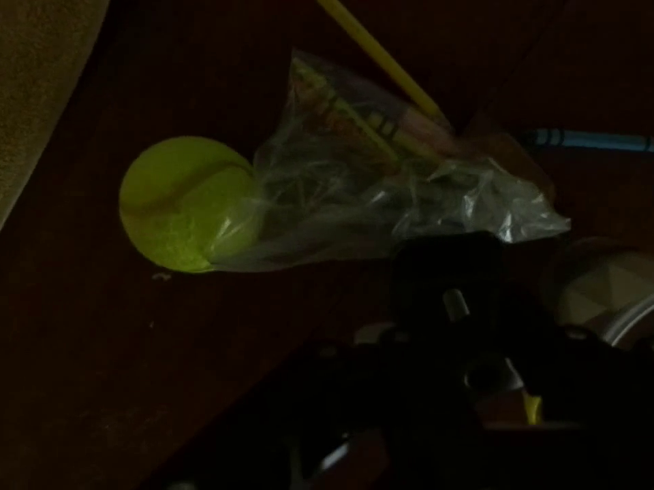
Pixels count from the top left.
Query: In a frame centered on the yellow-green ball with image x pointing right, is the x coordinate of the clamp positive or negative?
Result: positive
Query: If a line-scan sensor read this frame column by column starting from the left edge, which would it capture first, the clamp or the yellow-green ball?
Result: the yellow-green ball
